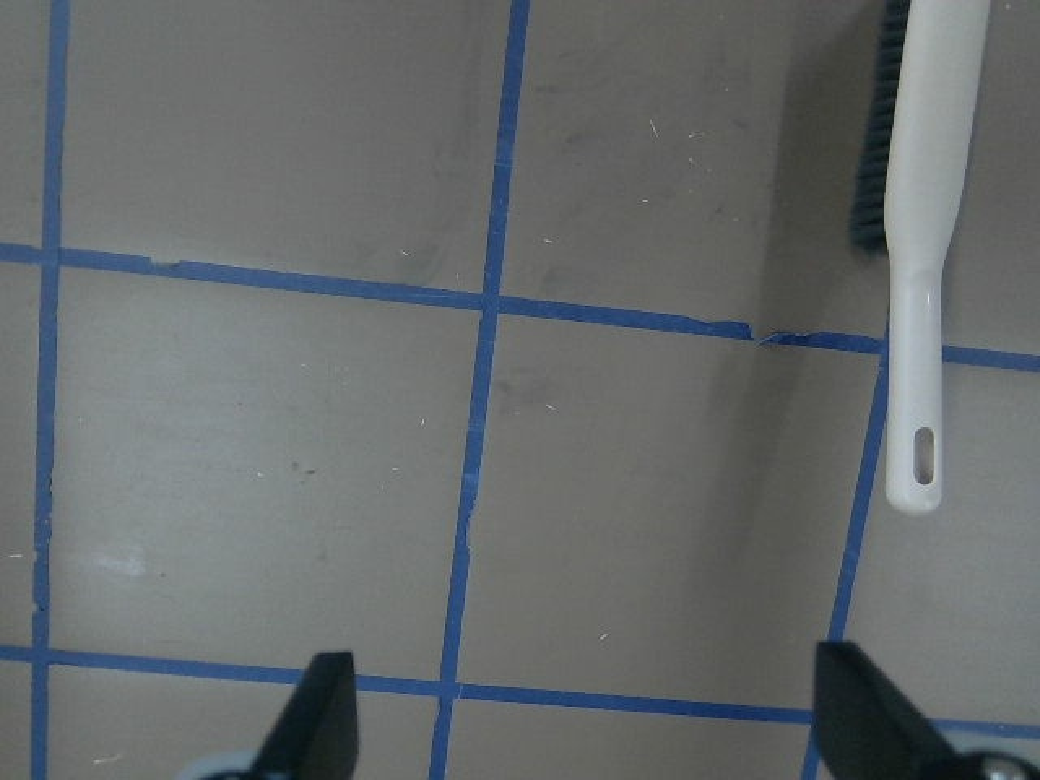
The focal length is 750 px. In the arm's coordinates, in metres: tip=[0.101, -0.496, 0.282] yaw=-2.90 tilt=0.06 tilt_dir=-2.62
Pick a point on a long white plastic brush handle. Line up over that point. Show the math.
Long white plastic brush handle: pixel (944, 44)
Going straight down, the gripper lands at: (521, 449)
Gap right in the picture ≈ 0.207 m
Gap up in the picture ≈ 0.202 m
Picture right, in the arm's axes = (cos(yaw), sin(yaw)) = (cos(-2.90), sin(-2.90)) = (-0.971, -0.239)
Picture up, in the arm's axes = (-sin(yaw), cos(yaw)) = (0.239, -0.971)
Move = gap right · picture right + gap up · picture up = 0.207 · (-0.971, -0.239) + 0.202 · (0.239, -0.971) = (-0.153, -0.246) m
Goal = tip + move = (0.101, -0.496) + (-0.153, -0.246) = (-0.052, -0.742) m
Length of the move = √((-0.153)² + (-0.246)²) = 0.290 m
Lined up before moving (within 0.02 m)? 0.290 ≥ 0.02, so no
